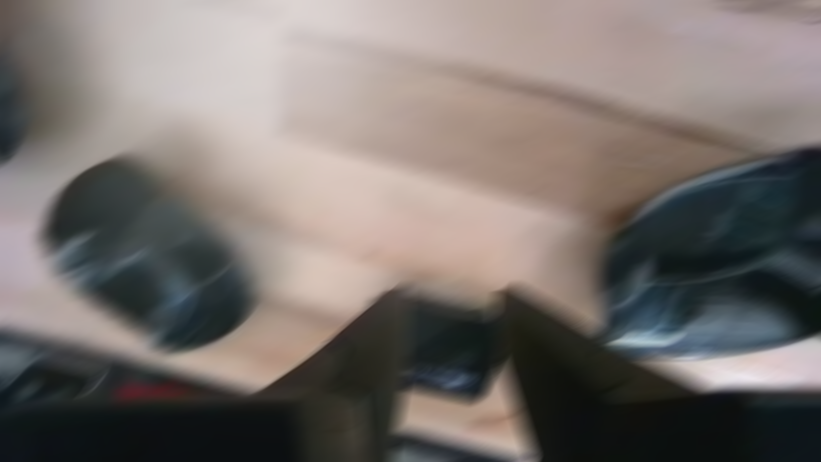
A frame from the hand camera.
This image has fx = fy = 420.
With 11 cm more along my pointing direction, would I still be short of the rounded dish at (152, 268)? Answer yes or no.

No.

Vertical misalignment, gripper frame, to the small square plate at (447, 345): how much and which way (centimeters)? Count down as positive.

6.7

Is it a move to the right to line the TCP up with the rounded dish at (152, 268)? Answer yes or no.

No.

